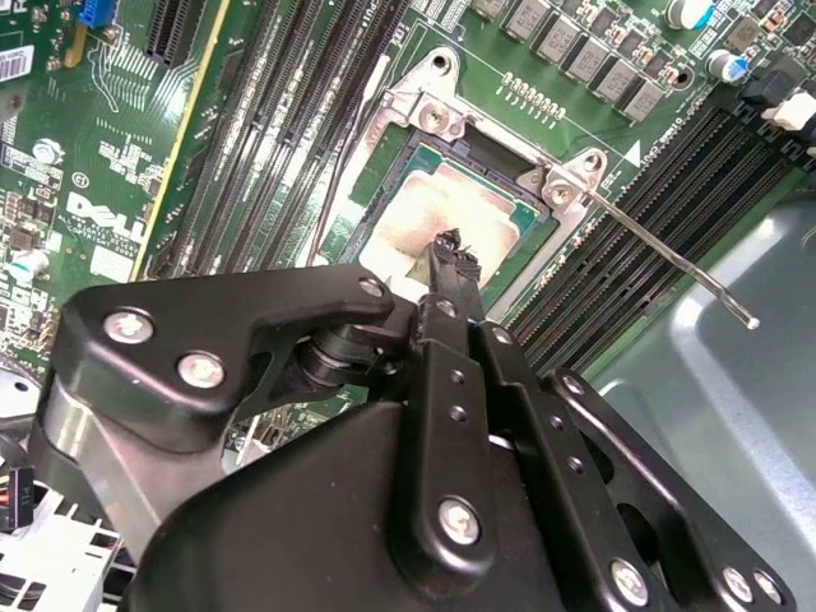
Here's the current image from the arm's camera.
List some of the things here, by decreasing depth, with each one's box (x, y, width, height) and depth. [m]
silver cylindrical capacitor: [5, 250, 43, 34], 0.171 m
black expansion slot: [510, 96, 284, 278], 0.155 m
green motherboard: [0, 0, 816, 376], 0.155 m
black expansion slot: [226, 0, 144, 272], 0.142 m
black expansion slot: [167, 0, 129, 275], 0.139 m
black expansion slot: [193, 1, 130, 272], 0.138 m
black expansion slot: [255, 0, 157, 269], 0.137 m
silver cylindrical capacitor: [706, 50, 44, 34], 0.134 m
white plastic connector: [761, 91, 55, 40], 0.132 m
black expansion slot: [145, 0, 60, 69], 0.129 m
metal lever rod: [588, 193, 172, 137], 0.111 m

